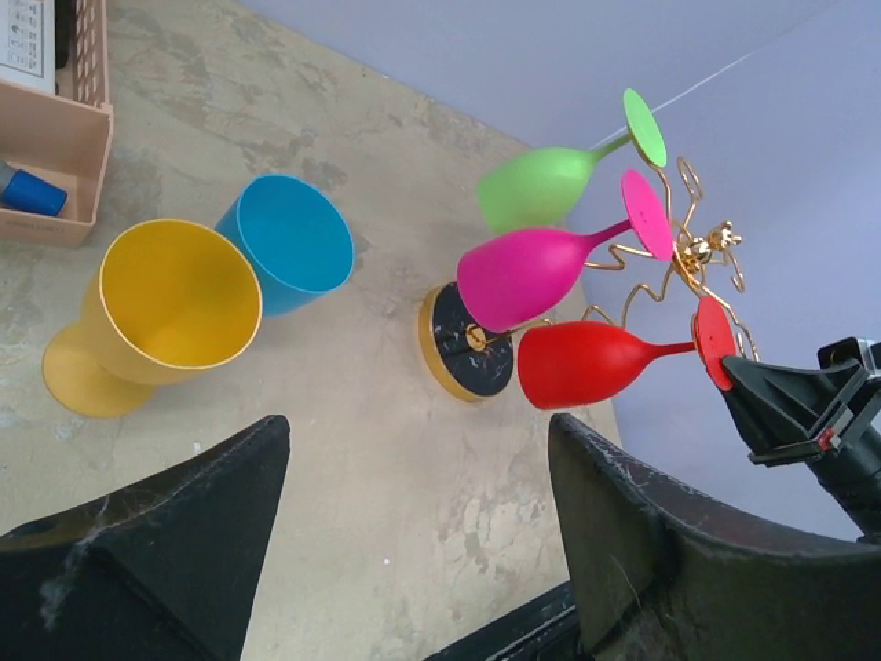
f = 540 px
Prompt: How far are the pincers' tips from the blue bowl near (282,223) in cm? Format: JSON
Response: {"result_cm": 28}

